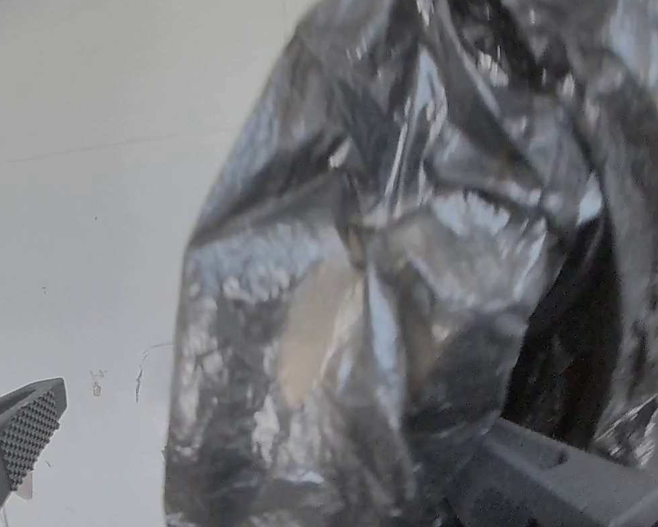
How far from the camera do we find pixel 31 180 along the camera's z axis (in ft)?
1.034

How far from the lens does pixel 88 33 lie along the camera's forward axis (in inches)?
13.45

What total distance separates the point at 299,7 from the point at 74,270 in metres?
0.392

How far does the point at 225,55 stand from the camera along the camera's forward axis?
327 mm

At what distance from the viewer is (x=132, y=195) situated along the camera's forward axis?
31.0 centimetres

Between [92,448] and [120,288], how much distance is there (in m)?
0.172

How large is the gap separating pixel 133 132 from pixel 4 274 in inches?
9.70

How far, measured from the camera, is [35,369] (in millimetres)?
285

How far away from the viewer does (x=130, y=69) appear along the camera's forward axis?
1.084 ft

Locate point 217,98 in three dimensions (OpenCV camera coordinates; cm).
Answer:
(-11.0, -17.2, 32.1)

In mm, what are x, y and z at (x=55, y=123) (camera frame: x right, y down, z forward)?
(-342, -177, 325)

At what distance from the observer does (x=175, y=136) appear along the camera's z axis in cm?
31.7

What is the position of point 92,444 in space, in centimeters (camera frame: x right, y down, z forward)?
(-22.1, 19.3, 27.5)

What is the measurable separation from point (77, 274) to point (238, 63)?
0.955 feet

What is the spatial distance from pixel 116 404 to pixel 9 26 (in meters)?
0.691

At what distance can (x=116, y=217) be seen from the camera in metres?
0.307

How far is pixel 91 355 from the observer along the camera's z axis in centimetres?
28.7

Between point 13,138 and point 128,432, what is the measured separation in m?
0.424
